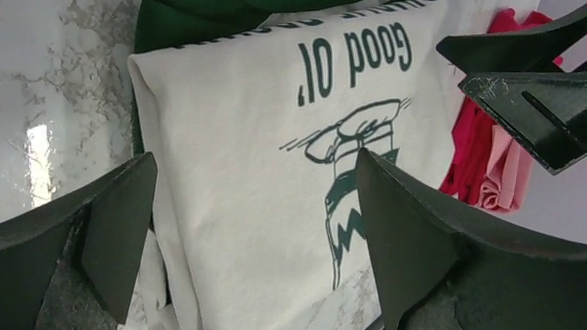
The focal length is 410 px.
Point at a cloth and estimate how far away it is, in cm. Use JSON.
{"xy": [258, 117], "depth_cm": 18.3}
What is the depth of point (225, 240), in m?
0.180
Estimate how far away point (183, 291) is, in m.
0.185
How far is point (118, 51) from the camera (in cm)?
16.8
